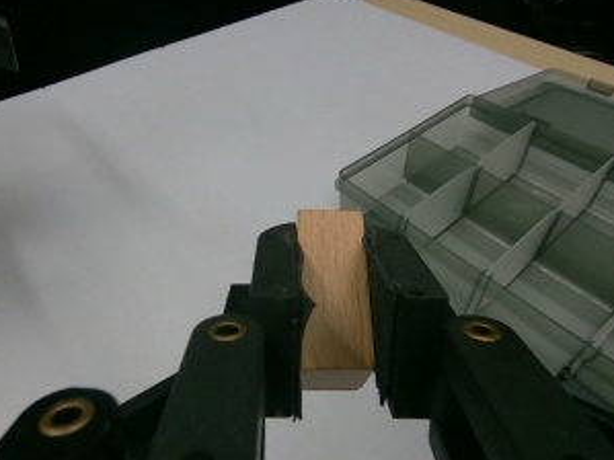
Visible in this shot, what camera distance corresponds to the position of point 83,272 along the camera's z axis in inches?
10.28

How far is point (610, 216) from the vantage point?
28.0cm

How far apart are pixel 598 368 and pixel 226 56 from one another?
16.01 inches

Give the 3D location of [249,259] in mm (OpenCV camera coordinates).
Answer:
(-34, 18, 265)

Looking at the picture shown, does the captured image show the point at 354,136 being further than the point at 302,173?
Yes

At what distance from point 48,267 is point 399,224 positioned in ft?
0.68

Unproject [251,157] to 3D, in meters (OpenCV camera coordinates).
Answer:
(-0.042, -0.055, 0.335)

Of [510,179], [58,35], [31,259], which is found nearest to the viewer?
[31,259]

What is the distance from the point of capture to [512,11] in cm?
147.1

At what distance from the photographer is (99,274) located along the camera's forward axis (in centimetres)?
25.9

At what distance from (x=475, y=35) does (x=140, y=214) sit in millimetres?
424

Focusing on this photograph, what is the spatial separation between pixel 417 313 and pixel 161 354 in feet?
0.60

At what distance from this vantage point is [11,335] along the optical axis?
231mm

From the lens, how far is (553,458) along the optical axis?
0.152 ft

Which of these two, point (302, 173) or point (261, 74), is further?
point (261, 74)

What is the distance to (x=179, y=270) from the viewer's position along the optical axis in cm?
26.1

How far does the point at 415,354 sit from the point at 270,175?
25.6cm

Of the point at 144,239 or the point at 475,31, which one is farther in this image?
the point at 475,31

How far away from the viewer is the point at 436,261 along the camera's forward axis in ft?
0.73

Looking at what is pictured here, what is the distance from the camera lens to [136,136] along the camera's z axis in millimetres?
357

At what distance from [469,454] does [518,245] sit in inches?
6.67

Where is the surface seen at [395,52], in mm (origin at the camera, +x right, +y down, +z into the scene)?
(87, -177, 448)

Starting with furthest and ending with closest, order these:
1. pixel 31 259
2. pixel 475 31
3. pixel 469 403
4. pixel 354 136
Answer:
pixel 475 31, pixel 354 136, pixel 31 259, pixel 469 403
